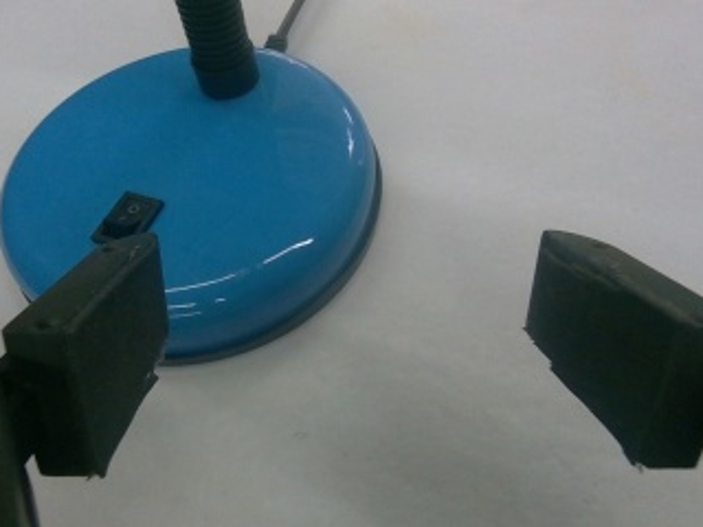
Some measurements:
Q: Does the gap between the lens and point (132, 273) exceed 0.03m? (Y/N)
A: Y
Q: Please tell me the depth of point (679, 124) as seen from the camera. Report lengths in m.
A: 0.205m
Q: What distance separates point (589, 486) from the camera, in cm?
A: 13.1cm
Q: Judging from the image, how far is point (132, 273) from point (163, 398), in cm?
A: 7.7cm
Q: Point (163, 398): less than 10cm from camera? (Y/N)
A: N
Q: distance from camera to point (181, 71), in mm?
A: 188mm
